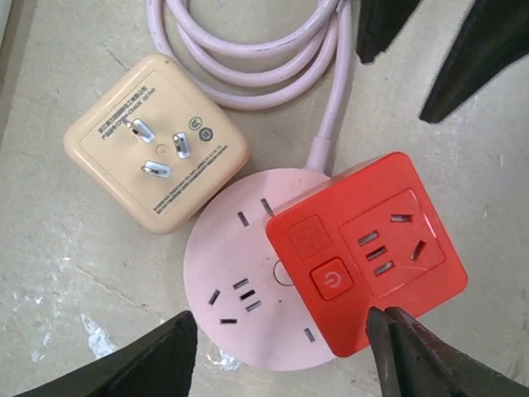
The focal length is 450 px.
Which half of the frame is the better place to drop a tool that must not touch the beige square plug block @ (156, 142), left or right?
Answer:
right
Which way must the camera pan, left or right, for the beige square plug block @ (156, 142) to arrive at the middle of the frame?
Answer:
left
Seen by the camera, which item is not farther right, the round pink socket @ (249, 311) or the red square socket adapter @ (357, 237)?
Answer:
the round pink socket
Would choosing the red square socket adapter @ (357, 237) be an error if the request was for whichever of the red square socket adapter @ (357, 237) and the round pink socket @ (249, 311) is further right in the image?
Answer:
no
